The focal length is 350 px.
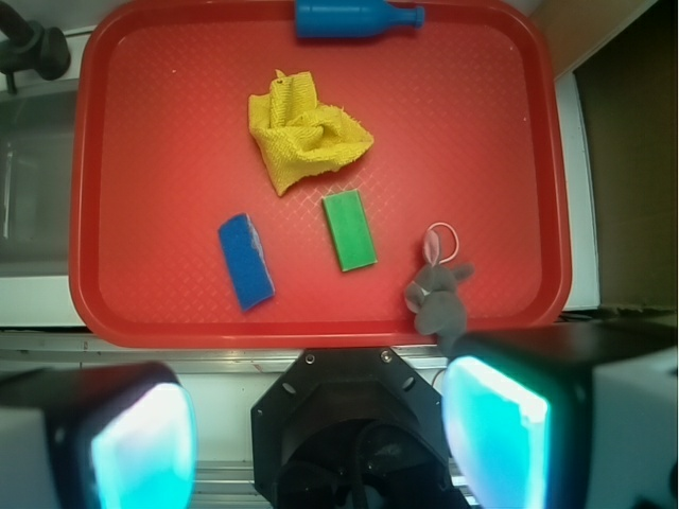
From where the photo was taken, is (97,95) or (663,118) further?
(97,95)

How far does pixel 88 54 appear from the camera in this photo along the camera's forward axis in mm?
289

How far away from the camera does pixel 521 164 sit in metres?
0.30

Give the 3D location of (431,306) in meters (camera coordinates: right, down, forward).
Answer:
(0.075, 0.033, 0.242)

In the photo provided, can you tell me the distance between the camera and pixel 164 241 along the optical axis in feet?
0.95

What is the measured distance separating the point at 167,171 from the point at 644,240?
394 millimetres

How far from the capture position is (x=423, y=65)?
302 mm

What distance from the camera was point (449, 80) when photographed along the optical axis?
11.89 inches

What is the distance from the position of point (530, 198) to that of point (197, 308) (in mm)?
300

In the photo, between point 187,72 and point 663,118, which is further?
point 187,72

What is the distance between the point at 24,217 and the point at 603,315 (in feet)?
1.72

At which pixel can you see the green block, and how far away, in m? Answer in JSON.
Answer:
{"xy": [350, 230], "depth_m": 0.279}

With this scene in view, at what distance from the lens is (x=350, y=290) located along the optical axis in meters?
0.29

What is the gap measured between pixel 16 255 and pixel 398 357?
341mm

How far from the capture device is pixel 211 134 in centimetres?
29.5

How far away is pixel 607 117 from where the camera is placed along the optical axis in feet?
0.92

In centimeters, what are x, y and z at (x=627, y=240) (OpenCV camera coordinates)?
(25.4, -1.6, 27.2)
